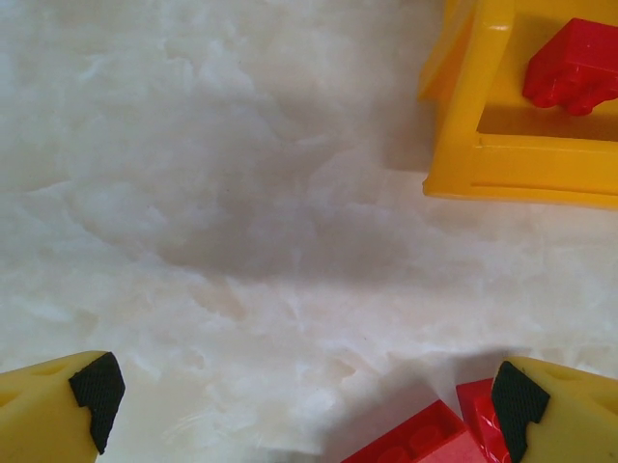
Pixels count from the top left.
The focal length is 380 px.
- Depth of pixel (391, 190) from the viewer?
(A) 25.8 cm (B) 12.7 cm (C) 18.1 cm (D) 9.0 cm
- C
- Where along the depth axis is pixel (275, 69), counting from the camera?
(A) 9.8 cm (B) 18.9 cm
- B
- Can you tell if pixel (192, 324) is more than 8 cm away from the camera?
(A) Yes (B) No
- A
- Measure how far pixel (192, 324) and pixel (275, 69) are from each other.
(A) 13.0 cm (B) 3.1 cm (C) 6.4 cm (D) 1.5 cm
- A
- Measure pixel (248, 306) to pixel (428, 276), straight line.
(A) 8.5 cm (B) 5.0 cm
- A
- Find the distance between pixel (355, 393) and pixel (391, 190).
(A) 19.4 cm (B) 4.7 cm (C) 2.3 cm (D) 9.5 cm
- D
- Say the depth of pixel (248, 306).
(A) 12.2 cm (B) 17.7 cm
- B
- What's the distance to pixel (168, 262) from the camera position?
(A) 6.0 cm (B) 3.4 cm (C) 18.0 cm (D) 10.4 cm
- C
